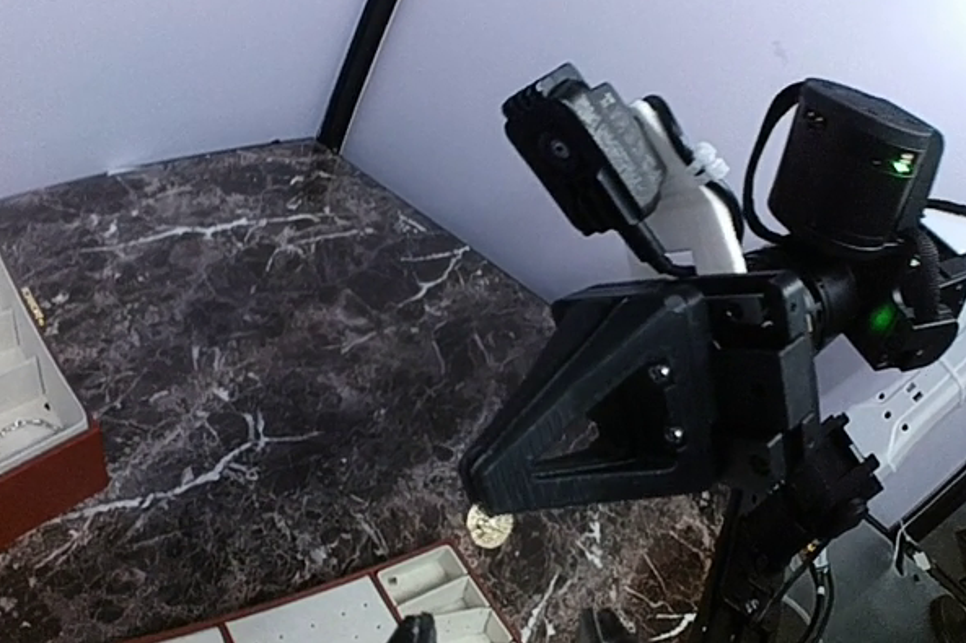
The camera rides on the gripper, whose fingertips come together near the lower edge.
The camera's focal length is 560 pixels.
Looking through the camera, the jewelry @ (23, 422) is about 10.2 inches away.
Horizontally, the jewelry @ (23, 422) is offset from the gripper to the left.
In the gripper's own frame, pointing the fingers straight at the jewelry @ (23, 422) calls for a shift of 11.7 inches left and 2.6 inches down.
